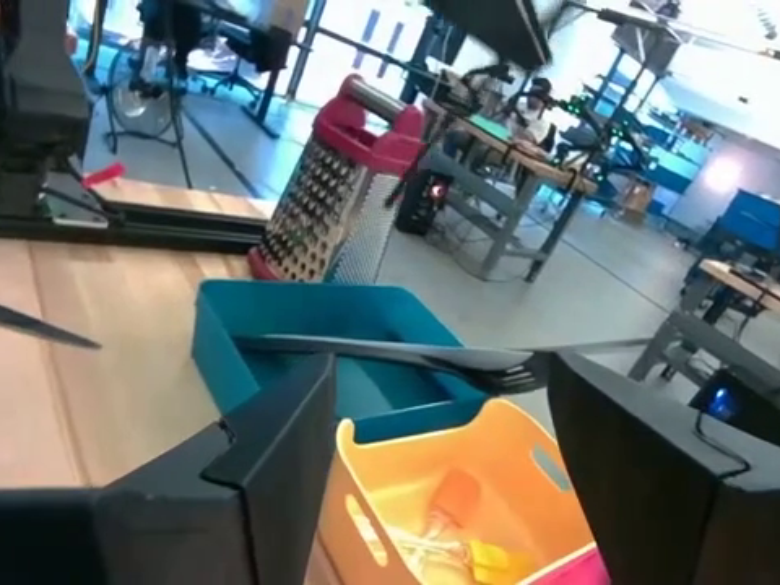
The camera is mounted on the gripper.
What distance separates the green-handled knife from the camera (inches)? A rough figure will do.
Its depth is about 17in.
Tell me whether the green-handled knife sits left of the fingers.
yes
